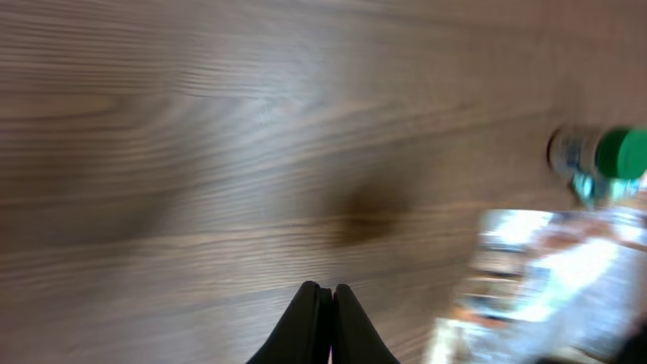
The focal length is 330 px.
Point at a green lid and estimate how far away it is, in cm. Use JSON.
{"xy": [621, 158], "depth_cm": 37.5}
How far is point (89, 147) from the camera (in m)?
0.263
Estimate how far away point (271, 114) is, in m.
0.310
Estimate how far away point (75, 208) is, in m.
0.267
